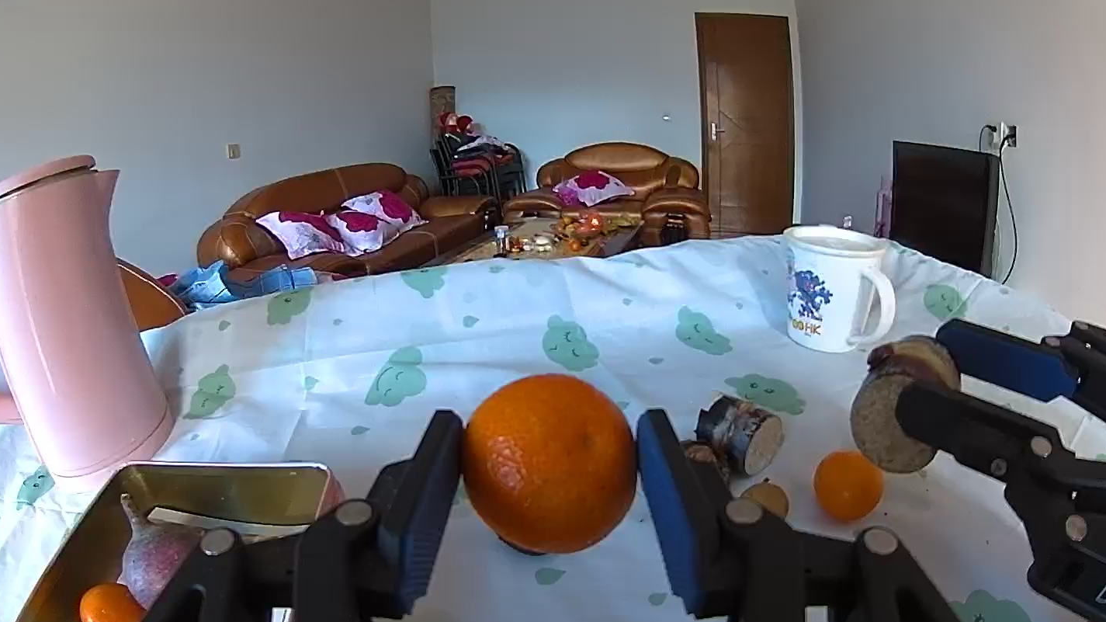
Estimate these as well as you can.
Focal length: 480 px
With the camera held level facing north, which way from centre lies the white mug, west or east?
East
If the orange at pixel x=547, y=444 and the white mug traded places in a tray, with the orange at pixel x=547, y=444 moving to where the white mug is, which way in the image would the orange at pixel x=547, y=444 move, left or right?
Right
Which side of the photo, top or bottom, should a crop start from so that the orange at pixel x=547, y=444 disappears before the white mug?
Bottom
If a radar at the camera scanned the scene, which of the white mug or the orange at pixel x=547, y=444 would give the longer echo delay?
The white mug
